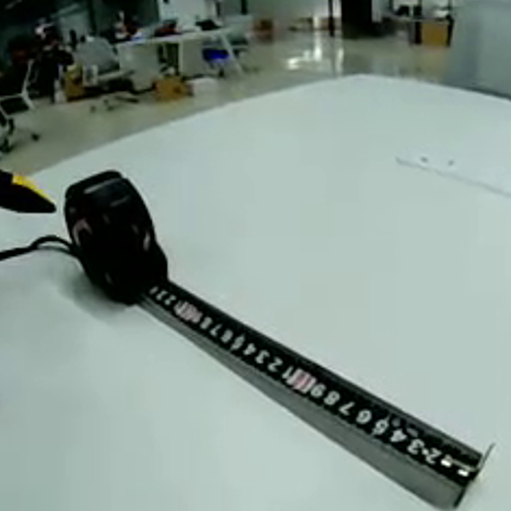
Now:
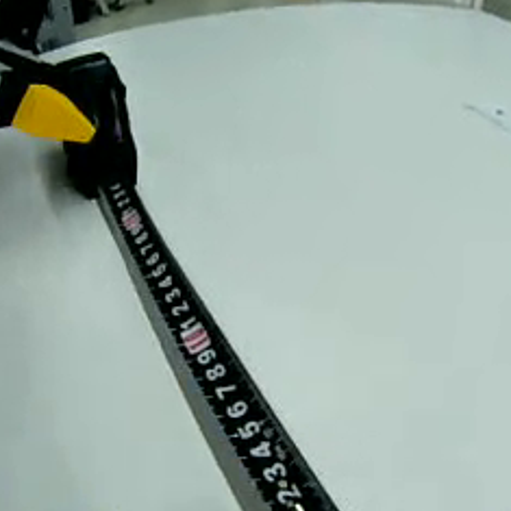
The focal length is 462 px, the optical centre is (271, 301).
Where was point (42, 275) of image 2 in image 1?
[124, 374]
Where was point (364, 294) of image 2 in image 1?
[399, 316]
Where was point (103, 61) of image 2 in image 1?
[115, 179]
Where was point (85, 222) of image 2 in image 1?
[138, 324]
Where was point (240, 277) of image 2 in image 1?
[302, 331]
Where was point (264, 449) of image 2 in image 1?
[399, 434]
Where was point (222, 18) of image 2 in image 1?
[148, 134]
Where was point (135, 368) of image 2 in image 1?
[258, 419]
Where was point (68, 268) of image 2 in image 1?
[147, 363]
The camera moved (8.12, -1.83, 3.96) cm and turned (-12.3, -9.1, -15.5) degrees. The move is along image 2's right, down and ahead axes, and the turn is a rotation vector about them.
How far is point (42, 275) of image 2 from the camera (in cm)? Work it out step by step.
Same point in image 1: (124, 374)
Lens distortion: too large to triangulate
Estimated depth ≈ 23.2 cm
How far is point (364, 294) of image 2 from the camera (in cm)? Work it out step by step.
Same point in image 1: (399, 316)
Lens distortion: small
Corrected for the turn = (399, 316) rotated by (12.3, 9.1, 15.5) degrees = (488, 262)
Disparity in x = 488 - 364 = 124 px
Pixels from centre = 488 - 271 = 217 px
Depth = (focal length × move right - pixels from centre × move ahead) / disparity = (462 × 8.12 - 217 × 3.96) / 124 = (3751.44 - 859.32) / 124 = 2892.12 / 124 = 23.3 cm
